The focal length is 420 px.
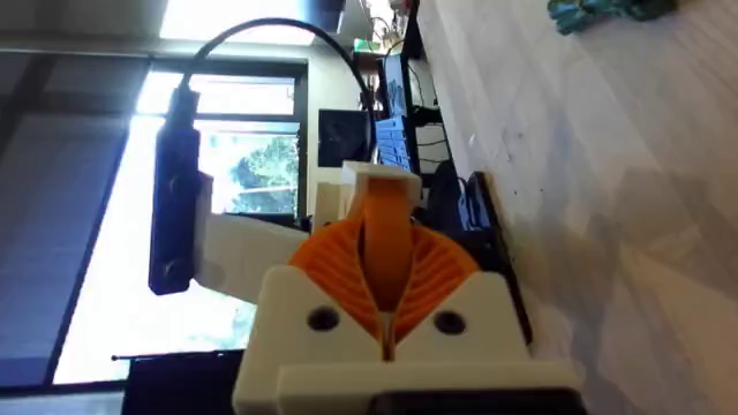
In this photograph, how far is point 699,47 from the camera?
213 mm

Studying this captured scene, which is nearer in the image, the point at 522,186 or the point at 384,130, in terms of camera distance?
the point at 522,186

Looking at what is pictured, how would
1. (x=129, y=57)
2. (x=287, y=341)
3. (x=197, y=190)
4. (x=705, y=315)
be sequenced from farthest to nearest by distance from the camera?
(x=129, y=57) → (x=197, y=190) → (x=705, y=315) → (x=287, y=341)

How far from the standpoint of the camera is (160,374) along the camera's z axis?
7.566 ft

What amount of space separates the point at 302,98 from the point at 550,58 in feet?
13.16

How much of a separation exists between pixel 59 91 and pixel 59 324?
210.5 centimetres

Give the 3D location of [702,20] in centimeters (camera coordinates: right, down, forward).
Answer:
(16.5, -9.1, 21.2)

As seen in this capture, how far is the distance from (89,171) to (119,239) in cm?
68.1

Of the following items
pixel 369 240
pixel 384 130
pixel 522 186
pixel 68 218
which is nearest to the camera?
pixel 369 240

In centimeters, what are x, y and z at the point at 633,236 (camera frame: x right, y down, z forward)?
(16.0, 2.2, 26.0)

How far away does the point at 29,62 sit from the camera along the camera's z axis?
3785 mm

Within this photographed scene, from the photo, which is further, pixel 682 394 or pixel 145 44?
pixel 145 44

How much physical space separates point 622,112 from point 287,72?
4.32 m

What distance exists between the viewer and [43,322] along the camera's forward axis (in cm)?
274.7

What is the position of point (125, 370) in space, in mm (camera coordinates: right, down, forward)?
(-1588, 1081, 2686)

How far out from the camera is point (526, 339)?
38.9 centimetres

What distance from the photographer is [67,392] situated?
256.9 cm

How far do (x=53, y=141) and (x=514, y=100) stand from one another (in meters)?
4.08

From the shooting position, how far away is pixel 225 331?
286.4cm

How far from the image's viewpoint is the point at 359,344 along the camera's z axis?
0.349 feet

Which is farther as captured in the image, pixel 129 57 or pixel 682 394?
pixel 129 57

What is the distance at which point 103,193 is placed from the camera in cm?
324.9

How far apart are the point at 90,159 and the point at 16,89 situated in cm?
105.4
